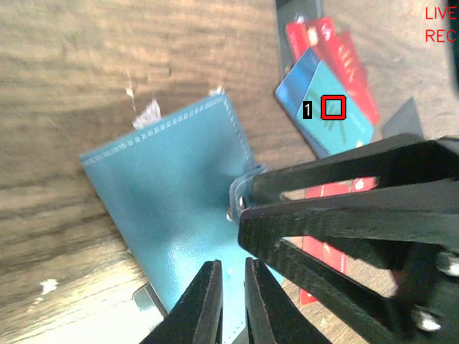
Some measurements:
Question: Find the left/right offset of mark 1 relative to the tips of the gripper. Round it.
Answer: 0.08 m to the right

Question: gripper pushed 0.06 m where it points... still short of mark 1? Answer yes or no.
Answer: yes

